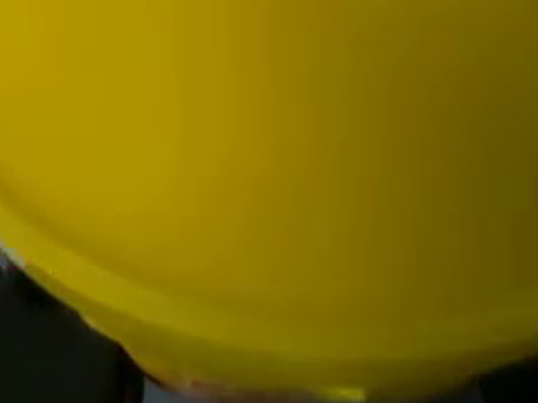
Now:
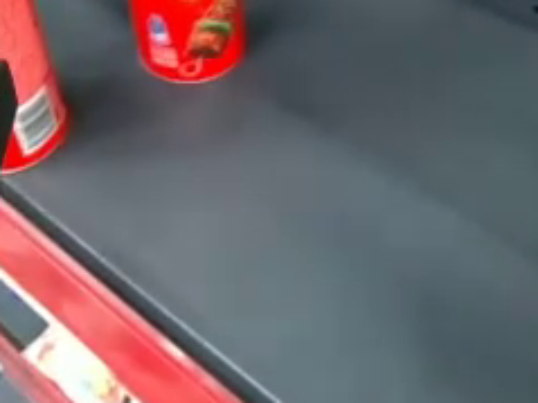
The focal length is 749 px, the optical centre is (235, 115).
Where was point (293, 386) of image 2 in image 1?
out of view
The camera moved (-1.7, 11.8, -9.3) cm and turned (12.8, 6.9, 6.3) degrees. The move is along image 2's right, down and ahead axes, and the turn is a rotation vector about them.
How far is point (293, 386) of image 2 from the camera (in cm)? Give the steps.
In image 1: out of view, so can't triangulate
Depth: about 31.6 cm
